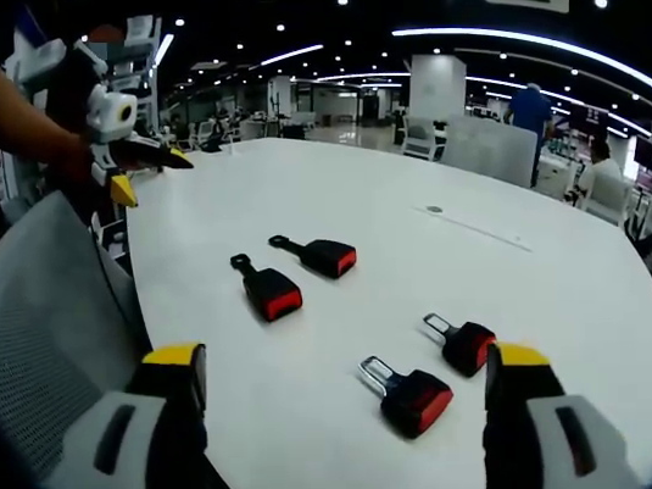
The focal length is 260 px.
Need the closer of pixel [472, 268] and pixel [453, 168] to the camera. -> Pixel [472, 268] is nearer the lens.
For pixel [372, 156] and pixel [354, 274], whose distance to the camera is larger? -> Pixel [372, 156] lies farther out.
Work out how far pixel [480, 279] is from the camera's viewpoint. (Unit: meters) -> Maybe 0.334 m.
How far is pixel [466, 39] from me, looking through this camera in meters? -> 3.221 m, roughly.
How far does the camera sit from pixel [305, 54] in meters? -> Roughly 5.096 m from the viewpoint.
